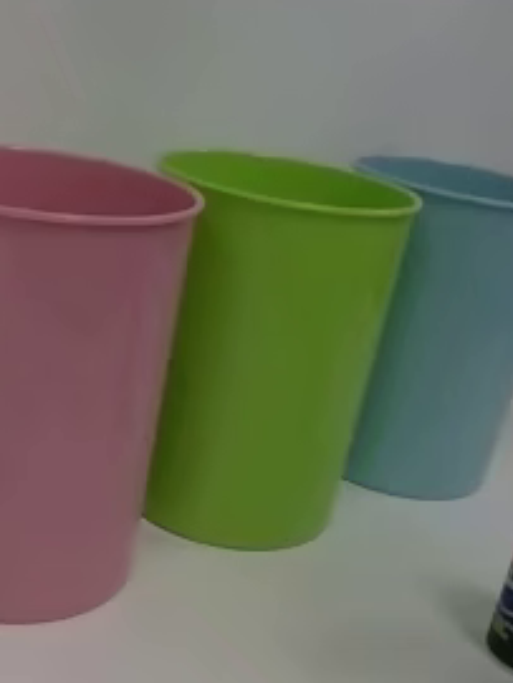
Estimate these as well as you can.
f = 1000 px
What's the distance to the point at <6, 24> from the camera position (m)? 0.579 m.
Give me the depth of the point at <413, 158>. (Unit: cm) 83.5 cm.
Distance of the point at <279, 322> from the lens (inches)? 22.0 in.
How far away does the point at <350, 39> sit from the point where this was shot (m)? 0.771 m.
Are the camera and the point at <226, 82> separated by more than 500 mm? Yes.
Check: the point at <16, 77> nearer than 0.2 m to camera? No.
